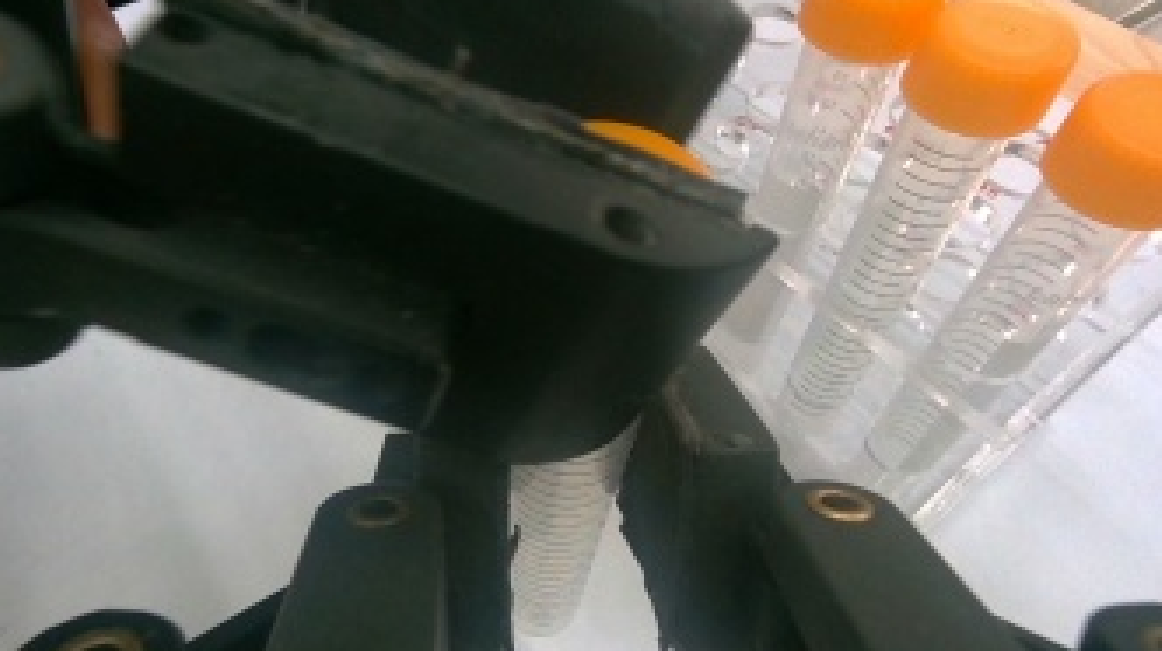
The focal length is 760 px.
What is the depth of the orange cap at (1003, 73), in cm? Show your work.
Actual span ≈ 1.9 cm
Edges: (935, 30), (1047, 101)
Apparent span = √((1047 - 935)² + (101 - 30)²) = 133 px
Distance = focal length × actual span / apparent span = 760 × 1.9 / 133 = 10.9 cm
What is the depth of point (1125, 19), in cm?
152.4
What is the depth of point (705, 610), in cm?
9.4
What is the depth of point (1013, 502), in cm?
20.1
